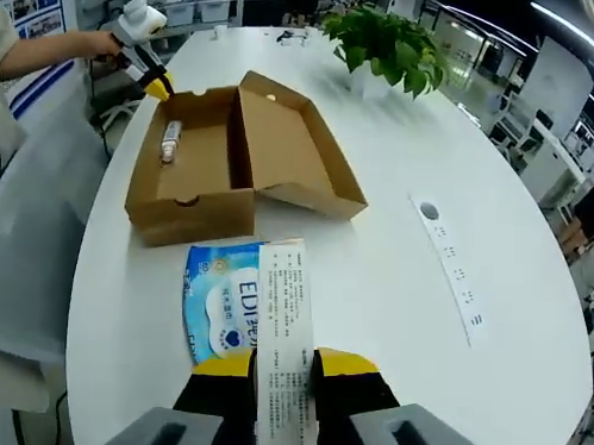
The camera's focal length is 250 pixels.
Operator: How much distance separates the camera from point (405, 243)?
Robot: 36 cm
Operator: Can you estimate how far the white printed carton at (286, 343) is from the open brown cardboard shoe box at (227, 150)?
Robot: 40 cm
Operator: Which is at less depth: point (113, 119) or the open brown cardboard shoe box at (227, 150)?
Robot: the open brown cardboard shoe box at (227, 150)
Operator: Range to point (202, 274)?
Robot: 26 cm
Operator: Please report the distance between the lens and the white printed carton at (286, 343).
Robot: 11 cm
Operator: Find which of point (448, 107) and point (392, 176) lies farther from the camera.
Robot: point (448, 107)
